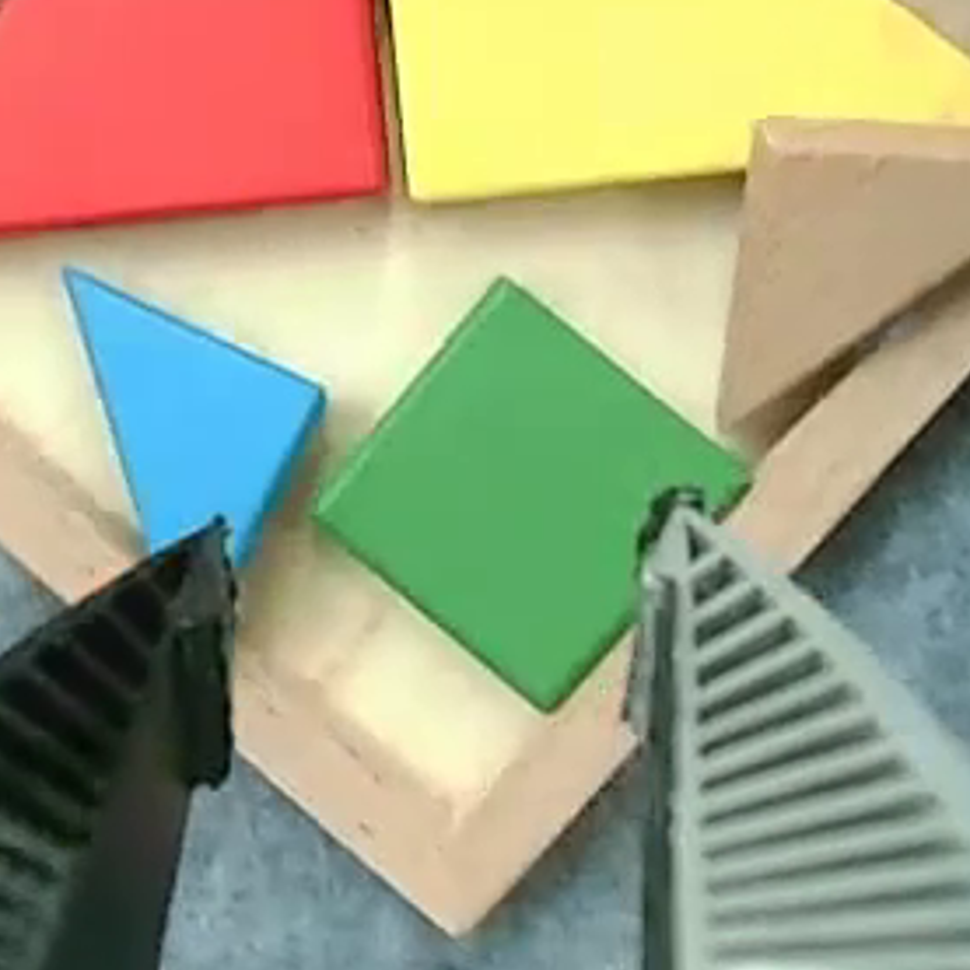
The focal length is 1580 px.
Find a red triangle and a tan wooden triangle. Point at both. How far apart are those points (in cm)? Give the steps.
Red triangle: pixel (173, 61), depth ~ 17.8 cm
Tan wooden triangle: pixel (866, 211), depth ~ 16.5 cm
Gap in the image plane ~ 7.5 cm
Depth gap = 17.8 - 16.5 = 1.3 cm
Total distance = sqrt(gap in the image plane**2 + depth gap**2) = sqrt(7.5**2 + 1.3**2) = 7.6 cm
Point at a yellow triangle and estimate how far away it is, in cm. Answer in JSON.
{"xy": [604, 8], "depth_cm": 17.0}
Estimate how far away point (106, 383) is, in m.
0.179
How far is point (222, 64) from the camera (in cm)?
17.7
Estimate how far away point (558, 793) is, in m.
0.175
